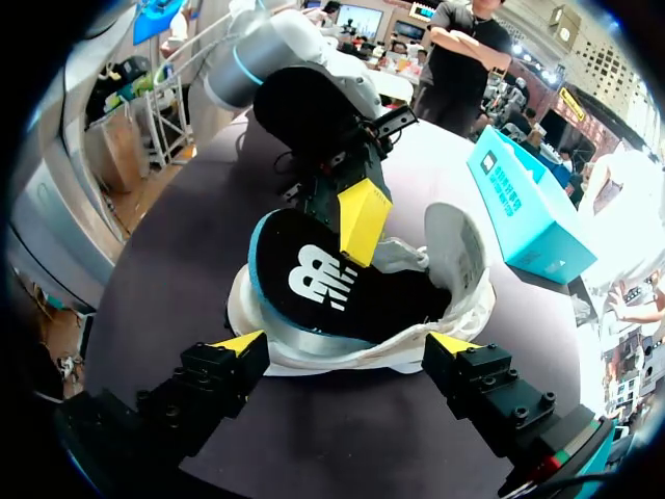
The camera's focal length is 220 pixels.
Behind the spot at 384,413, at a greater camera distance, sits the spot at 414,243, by 12.9 centimetres.
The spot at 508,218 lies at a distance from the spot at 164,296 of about 57.8 centimetres.
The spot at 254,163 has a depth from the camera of 34.1 centimetres.
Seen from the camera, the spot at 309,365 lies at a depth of 12.9 centimetres.
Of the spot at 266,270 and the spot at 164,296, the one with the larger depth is the spot at 164,296.
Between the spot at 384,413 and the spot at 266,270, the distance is 20.3 centimetres.
